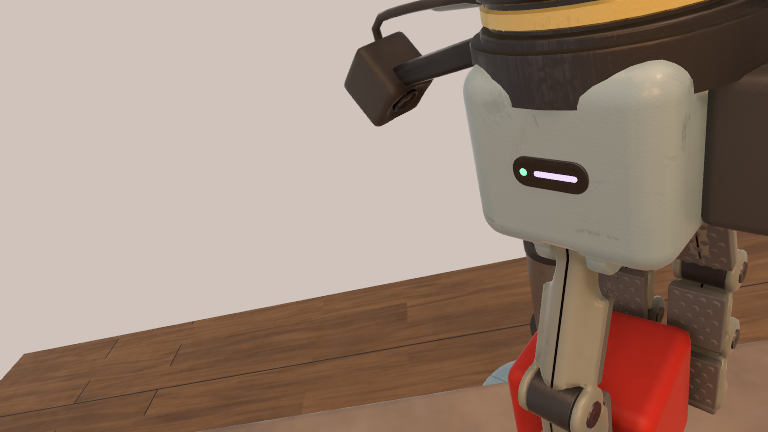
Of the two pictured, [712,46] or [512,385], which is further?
[512,385]

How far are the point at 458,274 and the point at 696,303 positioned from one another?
2.080 metres

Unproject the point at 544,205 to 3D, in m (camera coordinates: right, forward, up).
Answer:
(0.039, 0.123, 0.003)

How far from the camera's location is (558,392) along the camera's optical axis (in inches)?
5.51

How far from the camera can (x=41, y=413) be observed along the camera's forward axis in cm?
212.1

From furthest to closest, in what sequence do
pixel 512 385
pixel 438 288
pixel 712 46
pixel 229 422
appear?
pixel 438 288 > pixel 229 422 > pixel 512 385 > pixel 712 46

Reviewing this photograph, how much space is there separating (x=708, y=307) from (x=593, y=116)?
11.2cm

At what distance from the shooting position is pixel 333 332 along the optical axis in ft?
6.898

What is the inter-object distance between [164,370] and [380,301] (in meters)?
0.970

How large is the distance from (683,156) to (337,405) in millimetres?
1801

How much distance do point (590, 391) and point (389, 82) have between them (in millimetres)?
118

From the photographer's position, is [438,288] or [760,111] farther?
[438,288]

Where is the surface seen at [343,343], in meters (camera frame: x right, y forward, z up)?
(-0.163, 2.028, -0.512)

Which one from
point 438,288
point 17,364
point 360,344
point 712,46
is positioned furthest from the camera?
point 17,364

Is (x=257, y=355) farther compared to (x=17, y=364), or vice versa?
(x=17, y=364)

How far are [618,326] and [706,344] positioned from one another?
0.097 ft

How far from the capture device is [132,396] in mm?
2070

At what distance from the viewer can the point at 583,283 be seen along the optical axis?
0.132 meters

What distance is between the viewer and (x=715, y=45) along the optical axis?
93 millimetres

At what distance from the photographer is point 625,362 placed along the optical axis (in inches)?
6.81

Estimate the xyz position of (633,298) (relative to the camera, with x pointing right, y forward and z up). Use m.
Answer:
(0.096, 0.194, -0.032)

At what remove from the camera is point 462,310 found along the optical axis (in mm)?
2021

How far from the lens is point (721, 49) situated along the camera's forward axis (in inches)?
3.69
